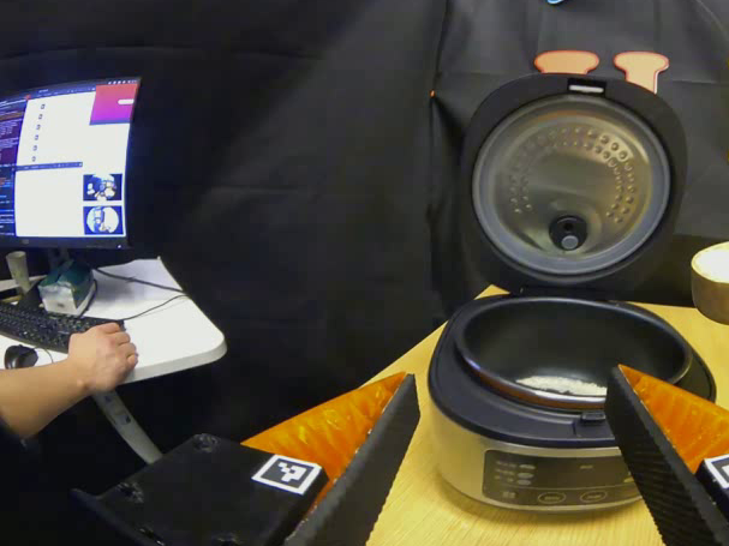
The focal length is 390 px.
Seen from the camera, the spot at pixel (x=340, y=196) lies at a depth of 0.886 m.
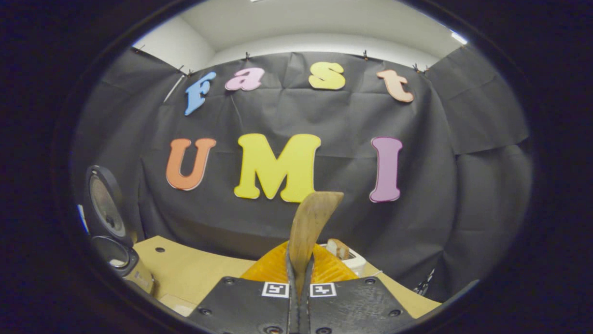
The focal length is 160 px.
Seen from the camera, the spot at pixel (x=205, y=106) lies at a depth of 0.766 m.
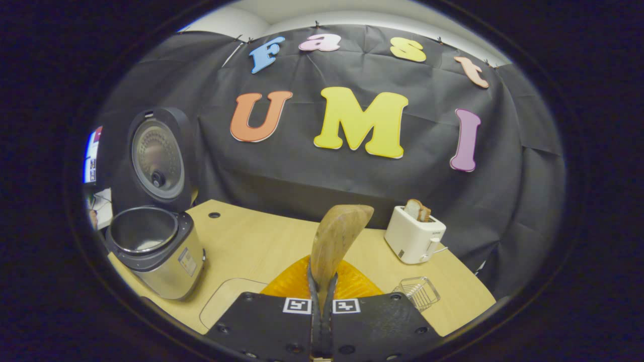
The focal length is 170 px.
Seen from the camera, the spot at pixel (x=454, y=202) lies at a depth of 0.571 m.
